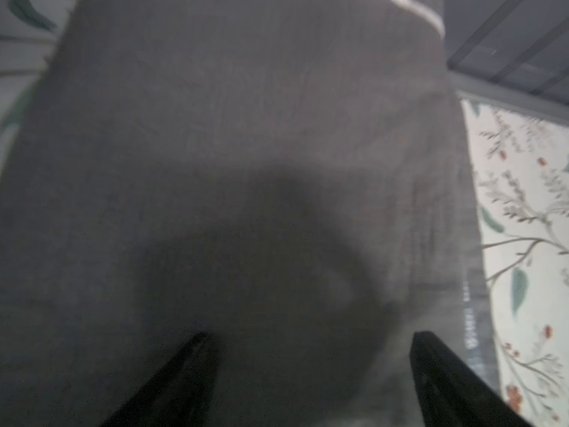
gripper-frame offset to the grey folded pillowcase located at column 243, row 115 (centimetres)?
Looks like 2.9 centimeters left, 7.1 centimeters up and 5.0 centimeters forward.

